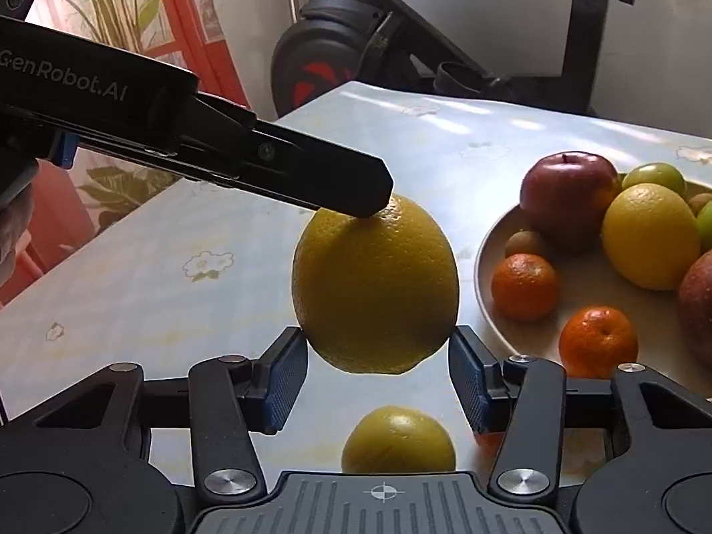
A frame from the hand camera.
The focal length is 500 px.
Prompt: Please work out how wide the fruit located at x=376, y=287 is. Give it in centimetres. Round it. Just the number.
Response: 5

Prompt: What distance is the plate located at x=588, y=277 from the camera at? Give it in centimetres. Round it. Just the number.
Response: 28

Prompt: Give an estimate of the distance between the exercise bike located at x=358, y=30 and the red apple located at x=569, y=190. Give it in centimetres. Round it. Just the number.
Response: 84

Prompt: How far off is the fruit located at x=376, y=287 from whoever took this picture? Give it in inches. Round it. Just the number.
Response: 5

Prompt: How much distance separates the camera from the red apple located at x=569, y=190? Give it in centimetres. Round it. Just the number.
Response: 27

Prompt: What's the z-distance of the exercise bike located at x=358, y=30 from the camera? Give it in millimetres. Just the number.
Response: 1005

